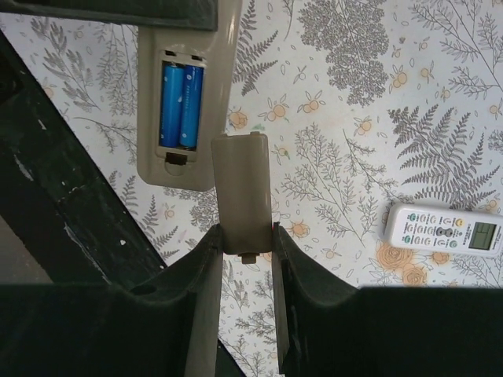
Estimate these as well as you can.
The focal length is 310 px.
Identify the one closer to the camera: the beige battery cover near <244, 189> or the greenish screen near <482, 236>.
beige battery cover
